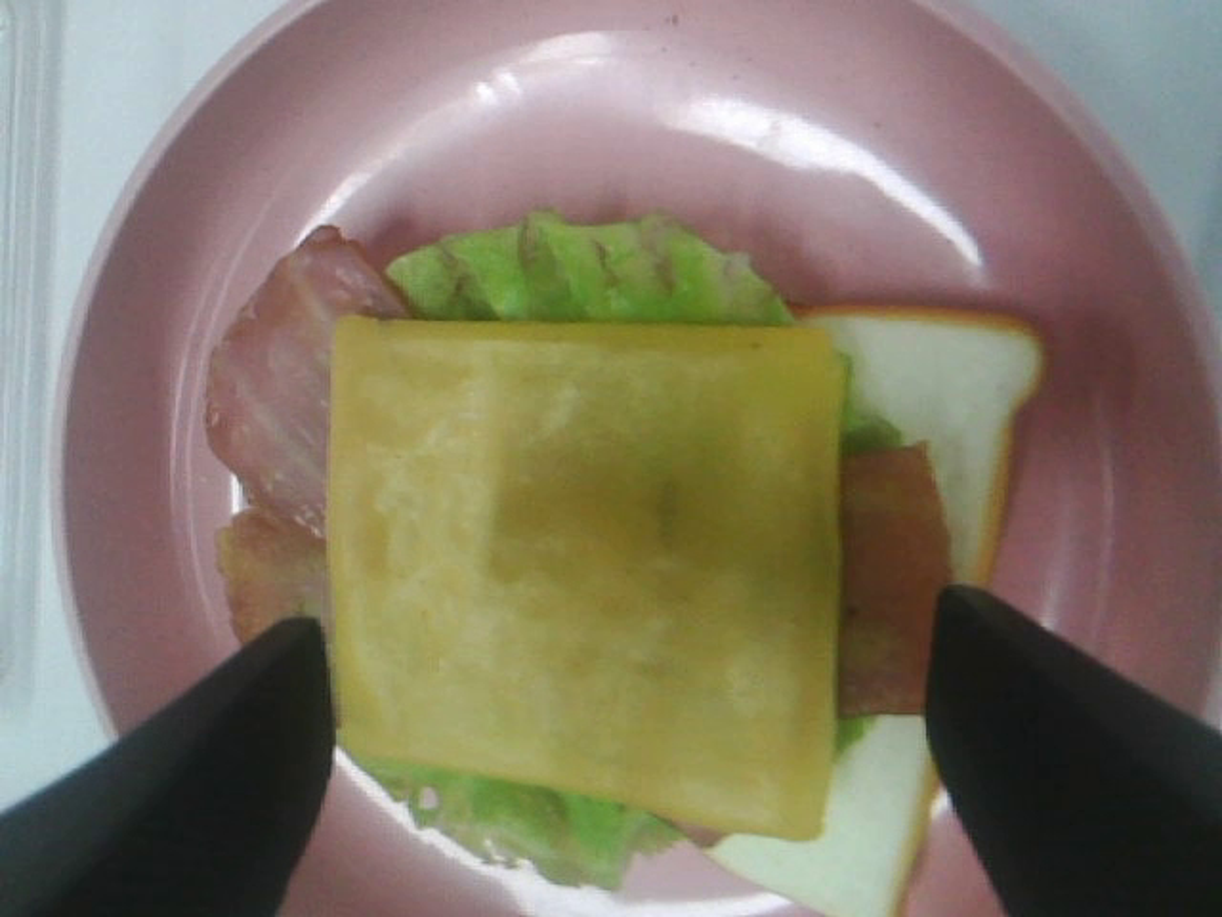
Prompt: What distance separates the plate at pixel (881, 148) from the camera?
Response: Approximately 16.3 cm.

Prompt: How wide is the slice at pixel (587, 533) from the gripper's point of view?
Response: Best guess: 8.1 cm.

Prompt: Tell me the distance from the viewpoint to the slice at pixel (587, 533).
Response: 14.6 cm.

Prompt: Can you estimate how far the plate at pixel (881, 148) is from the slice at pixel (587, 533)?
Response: About 8.3 cm.

